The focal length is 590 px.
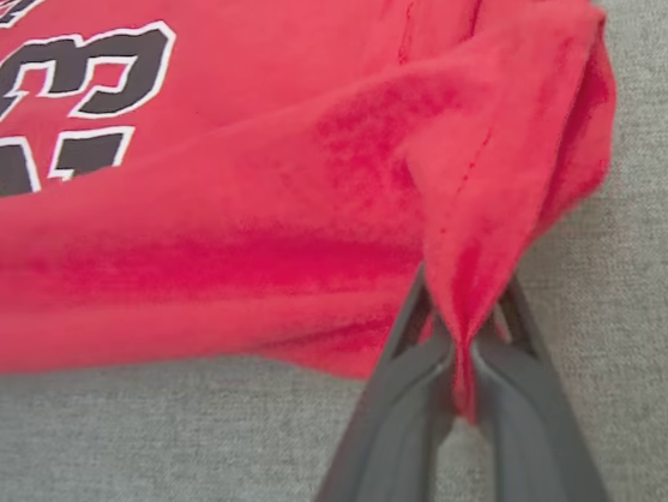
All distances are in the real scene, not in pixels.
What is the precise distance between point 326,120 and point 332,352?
55 mm

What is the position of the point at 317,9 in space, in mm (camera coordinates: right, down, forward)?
(-5, -80, 200)

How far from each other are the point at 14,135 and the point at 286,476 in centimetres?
15.0

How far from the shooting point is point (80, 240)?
0.539 ft

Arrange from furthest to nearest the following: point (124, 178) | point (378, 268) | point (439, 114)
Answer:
point (124, 178) > point (378, 268) > point (439, 114)

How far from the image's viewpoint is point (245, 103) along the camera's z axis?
18.6 cm

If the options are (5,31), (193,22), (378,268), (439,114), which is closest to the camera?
(439,114)

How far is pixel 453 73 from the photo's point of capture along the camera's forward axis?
0.362ft

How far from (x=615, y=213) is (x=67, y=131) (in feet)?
0.559

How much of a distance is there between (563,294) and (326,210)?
2.25 inches

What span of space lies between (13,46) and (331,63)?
0.135 metres

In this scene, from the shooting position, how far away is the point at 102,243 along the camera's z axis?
0.162 m

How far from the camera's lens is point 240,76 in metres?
0.194

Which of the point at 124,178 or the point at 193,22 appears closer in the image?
the point at 124,178

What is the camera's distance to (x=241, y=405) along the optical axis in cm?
15.2

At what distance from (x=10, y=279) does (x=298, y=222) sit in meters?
0.088

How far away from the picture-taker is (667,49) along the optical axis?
0.146 metres

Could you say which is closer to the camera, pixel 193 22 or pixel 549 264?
pixel 549 264

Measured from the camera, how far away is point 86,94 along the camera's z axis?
216 millimetres

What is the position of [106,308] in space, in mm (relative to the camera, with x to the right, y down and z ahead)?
(-57, 15, 169)

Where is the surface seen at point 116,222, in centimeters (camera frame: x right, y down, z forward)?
(-5.1, -0.7, 15.8)

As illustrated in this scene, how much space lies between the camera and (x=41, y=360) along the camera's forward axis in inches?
6.93

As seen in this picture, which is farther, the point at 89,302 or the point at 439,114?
the point at 89,302
